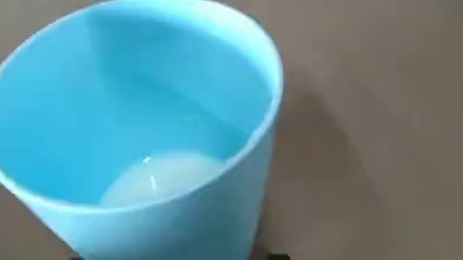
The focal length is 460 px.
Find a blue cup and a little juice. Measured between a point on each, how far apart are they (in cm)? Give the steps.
Blue cup: pixel (136, 131), depth ≈ 16.5 cm
Little juice: pixel (165, 176), depth ≈ 17.1 cm
Offset in the image plane ≈ 2.0 cm
Depth offset = 17.1 - 16.5 = 0.6 cm
Total distance = sqrt(offset in the image plane^2 + depth offset^2) = sqrt(2.0^2 + 0.6^2) = 2.1 cm
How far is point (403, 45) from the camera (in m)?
0.240
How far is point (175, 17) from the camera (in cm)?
13.1
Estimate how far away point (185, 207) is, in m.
0.092
